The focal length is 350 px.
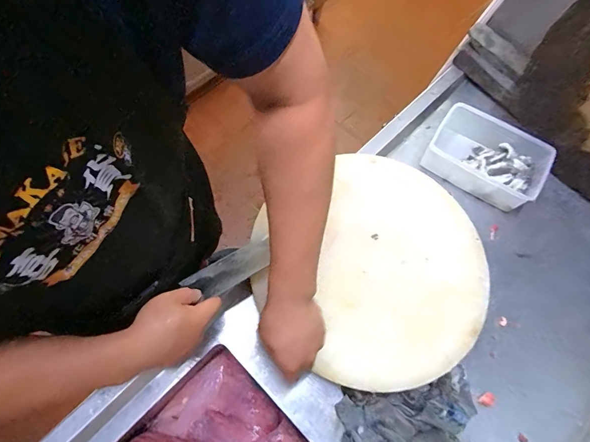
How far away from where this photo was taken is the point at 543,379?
59.4 cm

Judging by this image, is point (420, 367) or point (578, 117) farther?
point (578, 117)

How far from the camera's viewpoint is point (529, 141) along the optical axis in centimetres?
69.2

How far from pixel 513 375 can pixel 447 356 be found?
136mm

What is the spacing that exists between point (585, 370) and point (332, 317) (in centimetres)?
41.9

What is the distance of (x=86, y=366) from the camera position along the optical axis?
35.7 centimetres

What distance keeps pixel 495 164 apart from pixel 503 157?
2.1 cm

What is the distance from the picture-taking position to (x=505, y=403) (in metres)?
0.573

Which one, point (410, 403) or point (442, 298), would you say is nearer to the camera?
point (410, 403)

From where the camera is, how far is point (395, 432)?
1.606ft

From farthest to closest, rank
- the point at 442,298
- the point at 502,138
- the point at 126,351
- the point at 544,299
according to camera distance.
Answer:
the point at 502,138, the point at 544,299, the point at 442,298, the point at 126,351

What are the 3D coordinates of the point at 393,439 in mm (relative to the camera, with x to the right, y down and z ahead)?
(132, 296, 487)

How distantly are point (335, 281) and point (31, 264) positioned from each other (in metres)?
0.429

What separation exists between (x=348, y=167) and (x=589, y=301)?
469 mm

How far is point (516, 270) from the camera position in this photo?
25.96 inches

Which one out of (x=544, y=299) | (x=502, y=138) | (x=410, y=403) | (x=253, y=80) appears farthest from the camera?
(x=502, y=138)

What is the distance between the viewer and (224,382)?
624 mm

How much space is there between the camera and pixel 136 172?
30.4cm

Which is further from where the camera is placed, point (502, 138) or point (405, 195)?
point (502, 138)

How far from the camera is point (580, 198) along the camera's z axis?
0.725 m

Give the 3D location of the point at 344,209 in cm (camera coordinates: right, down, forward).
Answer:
(8.5, -2.1, 62.2)

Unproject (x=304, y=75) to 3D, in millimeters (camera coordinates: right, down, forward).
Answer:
(8, -134, 322)

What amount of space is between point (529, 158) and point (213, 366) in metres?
0.718
